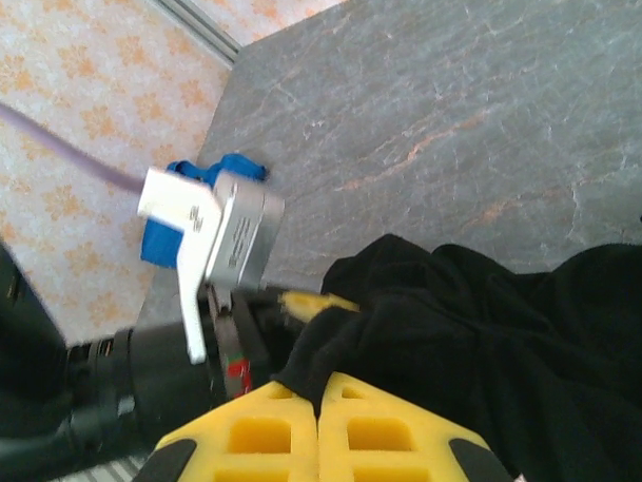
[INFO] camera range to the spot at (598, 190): 298 millimetres
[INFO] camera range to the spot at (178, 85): 763 millimetres
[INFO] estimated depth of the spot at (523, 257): 315 millimetres
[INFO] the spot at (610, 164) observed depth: 298 millimetres
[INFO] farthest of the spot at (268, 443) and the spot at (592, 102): The spot at (592, 102)
